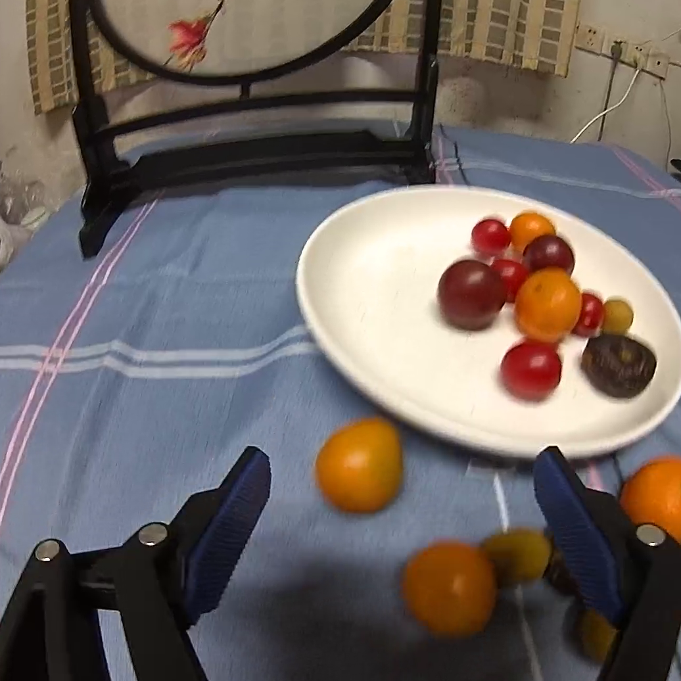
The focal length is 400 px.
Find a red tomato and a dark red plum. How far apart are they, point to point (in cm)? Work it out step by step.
Red tomato: at (530, 370), depth ≈ 19.6 cm
Dark red plum: at (471, 294), depth ≈ 22.0 cm
Difference in the image plane ≈ 4.9 cm
Depth difference = 22.0 - 19.6 = 2.4 cm
Straight-line distance = √(difference in the image plane² + depth difference²) = √(4.9² + 2.4²) = 5.5 cm
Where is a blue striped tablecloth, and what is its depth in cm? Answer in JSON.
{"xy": [144, 324], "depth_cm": 23.4}
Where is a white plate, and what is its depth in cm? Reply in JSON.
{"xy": [368, 271], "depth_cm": 27.0}
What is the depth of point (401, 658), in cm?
12.2
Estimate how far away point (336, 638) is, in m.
0.126
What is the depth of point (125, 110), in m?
0.776
